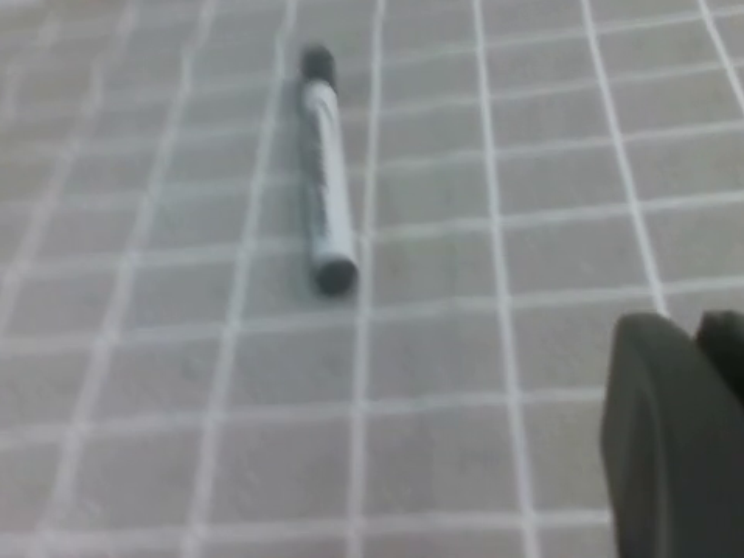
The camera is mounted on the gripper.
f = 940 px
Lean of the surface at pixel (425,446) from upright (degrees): 90
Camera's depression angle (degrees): 44
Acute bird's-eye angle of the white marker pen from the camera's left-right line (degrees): 85
